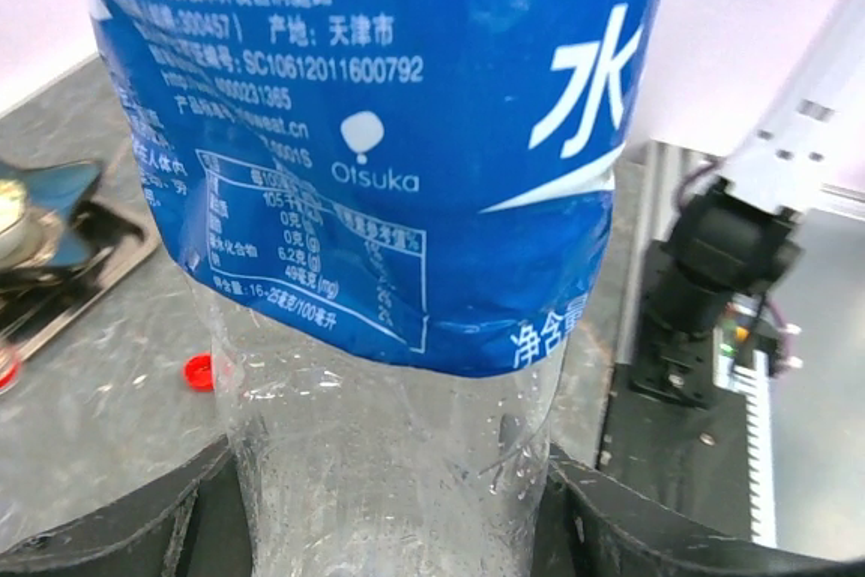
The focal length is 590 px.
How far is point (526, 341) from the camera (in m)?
0.071
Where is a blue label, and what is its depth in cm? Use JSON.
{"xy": [379, 169], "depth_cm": 5.7}
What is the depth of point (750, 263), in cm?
42.5
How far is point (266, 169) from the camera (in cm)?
6.4
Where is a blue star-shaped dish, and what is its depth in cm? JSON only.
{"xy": [59, 190], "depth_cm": 54.1}
